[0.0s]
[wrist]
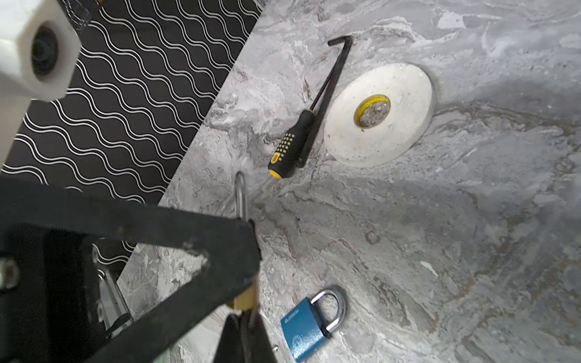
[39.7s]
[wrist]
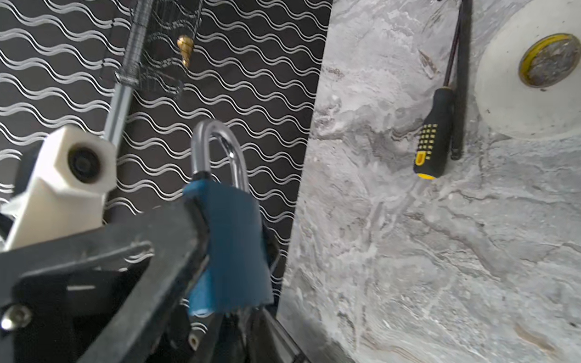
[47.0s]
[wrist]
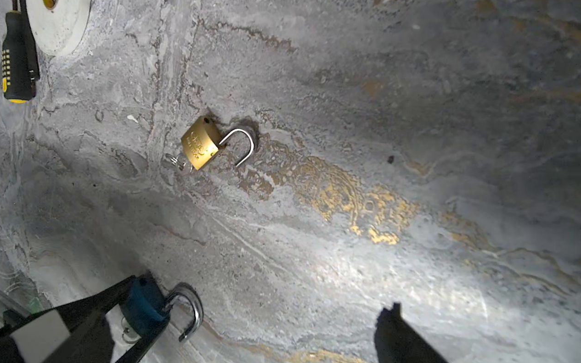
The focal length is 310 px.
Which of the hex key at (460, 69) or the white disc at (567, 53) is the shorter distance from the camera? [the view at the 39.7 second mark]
white disc

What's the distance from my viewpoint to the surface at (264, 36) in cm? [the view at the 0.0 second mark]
63.9

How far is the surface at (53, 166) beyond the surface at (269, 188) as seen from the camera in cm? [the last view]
13.0

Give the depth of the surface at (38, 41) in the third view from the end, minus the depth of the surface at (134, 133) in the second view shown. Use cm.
-47.5

